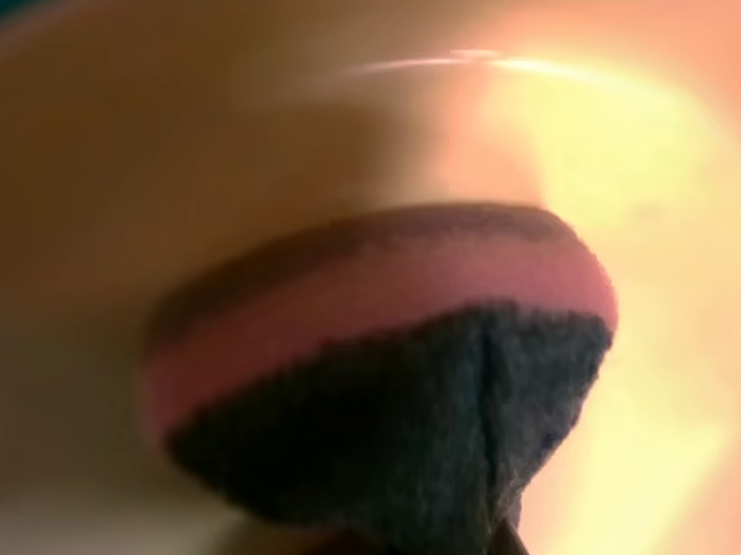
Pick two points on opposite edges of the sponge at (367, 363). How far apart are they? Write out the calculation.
Physical span ≈ 4.8 cm
Edges: (293, 524), (440, 205)
Span in the image = √((440 - 293)² + (524 - 205)²) = 351 px
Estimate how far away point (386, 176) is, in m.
0.076
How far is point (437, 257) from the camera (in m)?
0.076
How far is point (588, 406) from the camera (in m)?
0.105
